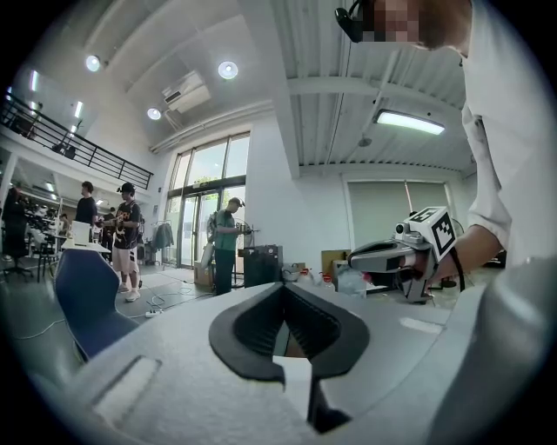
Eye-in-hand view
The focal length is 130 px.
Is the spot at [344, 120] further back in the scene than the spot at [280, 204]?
no
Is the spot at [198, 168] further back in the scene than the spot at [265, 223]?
yes
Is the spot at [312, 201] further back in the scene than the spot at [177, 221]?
no
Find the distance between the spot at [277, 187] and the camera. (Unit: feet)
10.1 ft
